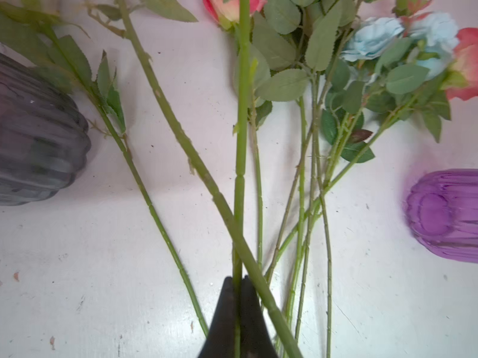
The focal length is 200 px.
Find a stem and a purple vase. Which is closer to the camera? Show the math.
Stem: at (240, 245), depth ~ 9.2 cm
Purple vase: at (462, 212), depth ~ 21.9 cm
Compare the depths: 9.2 < 21.9
Answer: stem
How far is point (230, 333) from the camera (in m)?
0.063
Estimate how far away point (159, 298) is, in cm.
19.9
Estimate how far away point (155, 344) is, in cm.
19.5
